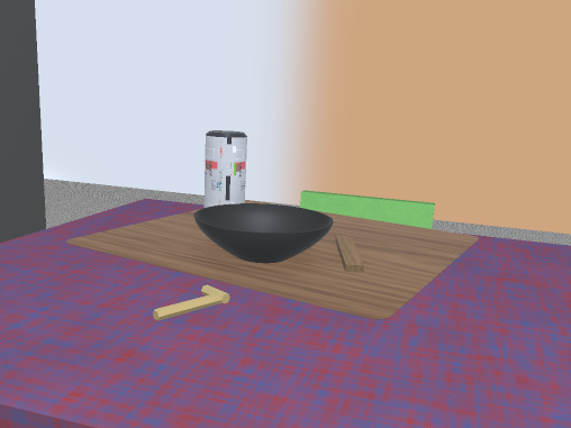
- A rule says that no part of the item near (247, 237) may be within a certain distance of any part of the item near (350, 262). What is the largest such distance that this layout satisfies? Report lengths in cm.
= 3.1
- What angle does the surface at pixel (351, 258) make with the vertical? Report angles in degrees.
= 89
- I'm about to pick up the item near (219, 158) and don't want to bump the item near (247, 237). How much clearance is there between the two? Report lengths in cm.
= 0.4
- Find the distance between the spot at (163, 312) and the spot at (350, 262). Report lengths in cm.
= 24.4
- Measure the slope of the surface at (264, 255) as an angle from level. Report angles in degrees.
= 36
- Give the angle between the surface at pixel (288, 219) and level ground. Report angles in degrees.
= 50
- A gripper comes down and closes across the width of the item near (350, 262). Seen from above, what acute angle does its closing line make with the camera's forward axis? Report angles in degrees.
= 90
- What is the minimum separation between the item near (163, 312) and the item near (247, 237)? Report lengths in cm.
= 7.6
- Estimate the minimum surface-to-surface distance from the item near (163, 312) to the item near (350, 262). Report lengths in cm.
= 16.1
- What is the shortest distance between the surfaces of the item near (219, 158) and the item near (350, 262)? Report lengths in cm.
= 12.2
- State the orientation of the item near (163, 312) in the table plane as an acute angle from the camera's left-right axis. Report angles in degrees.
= 46
